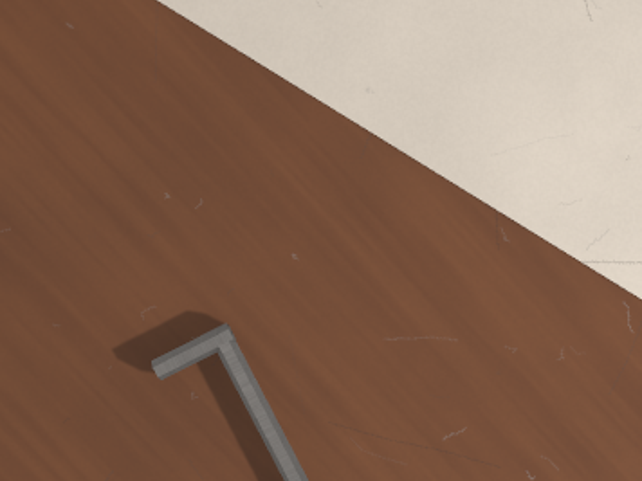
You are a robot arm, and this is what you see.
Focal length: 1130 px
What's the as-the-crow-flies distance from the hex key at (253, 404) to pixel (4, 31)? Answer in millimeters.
about 94 millimetres
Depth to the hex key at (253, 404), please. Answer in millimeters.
about 238 millimetres
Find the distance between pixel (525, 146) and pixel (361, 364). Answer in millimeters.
about 58 millimetres
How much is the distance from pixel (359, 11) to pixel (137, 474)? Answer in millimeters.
about 110 millimetres
